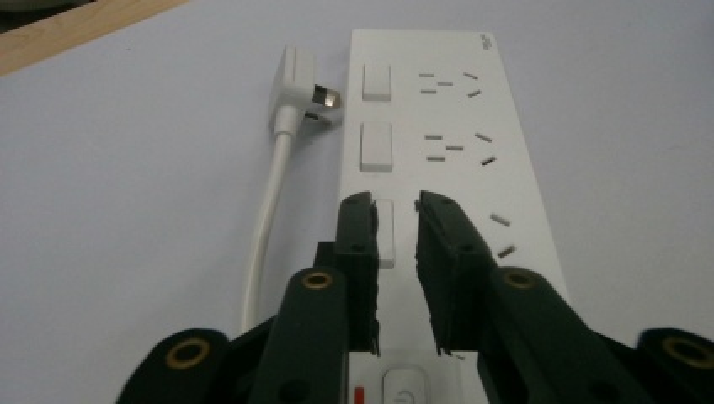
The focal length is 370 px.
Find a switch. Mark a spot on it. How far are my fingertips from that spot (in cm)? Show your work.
Where the fingertips would meet: at (388, 226), depth: about 11.4 cm
Switch: at (376, 159), depth: about 15.9 cm
Ahead = object depth - fingertip depth = 15.9 - 11.4 = 4.5 cm
Right of the fingertips: about -0.1 cm
Down from the fingertips: about -2.6 cm
Total distance = sqrt(ahead^2 + right^2 + down^2) = sqrt(4.5^2 + (-0.1)^2 + (-2.6)^2) = 5.2 cm
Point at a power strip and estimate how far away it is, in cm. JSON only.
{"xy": [435, 140], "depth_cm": 16.9}
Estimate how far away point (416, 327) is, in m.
0.124
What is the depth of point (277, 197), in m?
0.156
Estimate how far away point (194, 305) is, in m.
0.152
